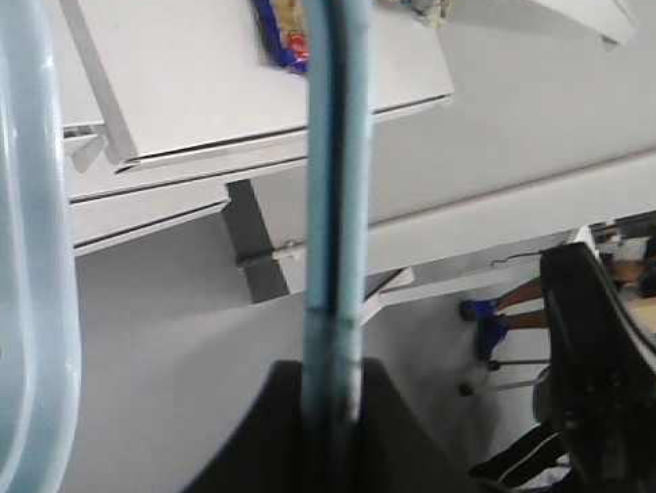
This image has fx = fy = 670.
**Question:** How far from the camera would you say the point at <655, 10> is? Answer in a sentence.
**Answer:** In this image, the depth of the point at <655, 10> is roughly 119 cm.

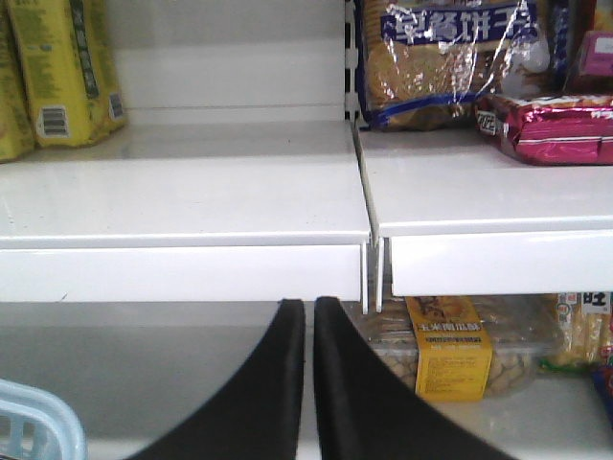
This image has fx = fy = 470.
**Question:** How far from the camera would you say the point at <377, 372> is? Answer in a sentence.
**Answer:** In this image, the depth of the point at <377, 372> is roughly 8 cm.

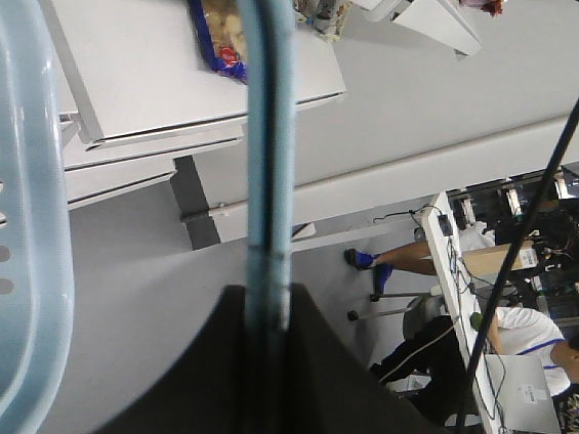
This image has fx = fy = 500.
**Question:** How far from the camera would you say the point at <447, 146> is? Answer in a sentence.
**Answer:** In this image, the depth of the point at <447, 146> is roughly 138 cm.

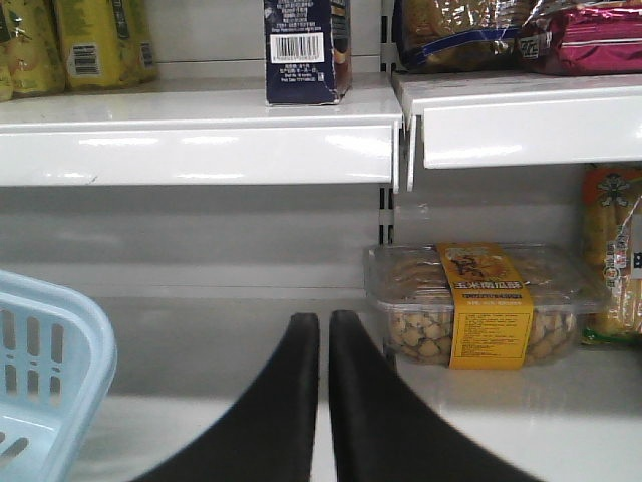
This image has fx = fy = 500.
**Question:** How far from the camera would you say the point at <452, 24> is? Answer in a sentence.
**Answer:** In this image, the depth of the point at <452, 24> is roughly 44 cm.

